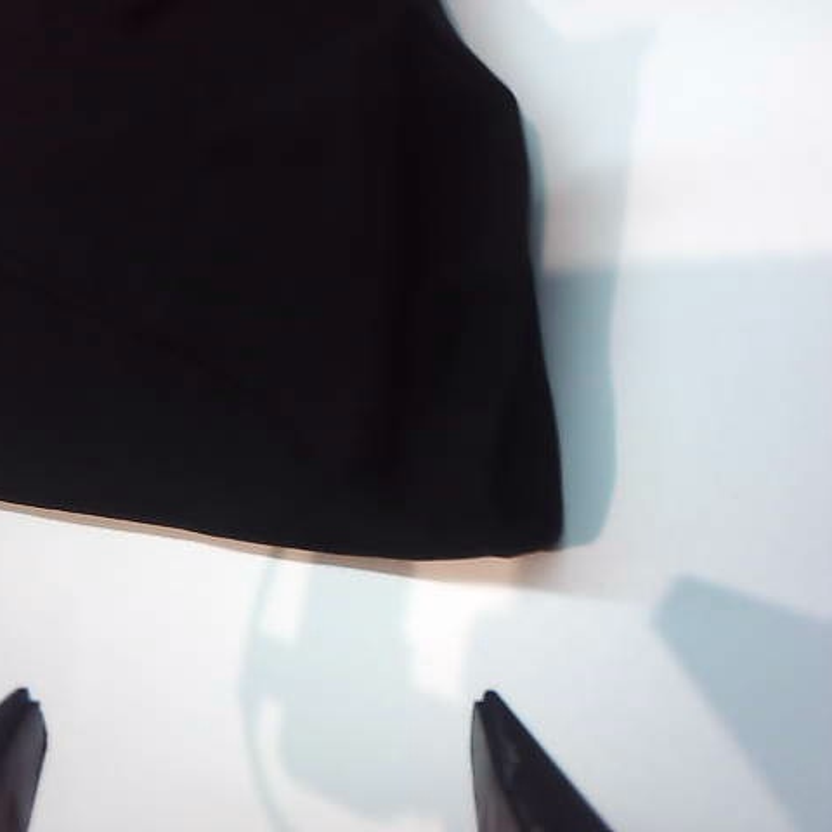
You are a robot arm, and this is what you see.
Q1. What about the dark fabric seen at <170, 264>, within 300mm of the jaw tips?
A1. Yes.

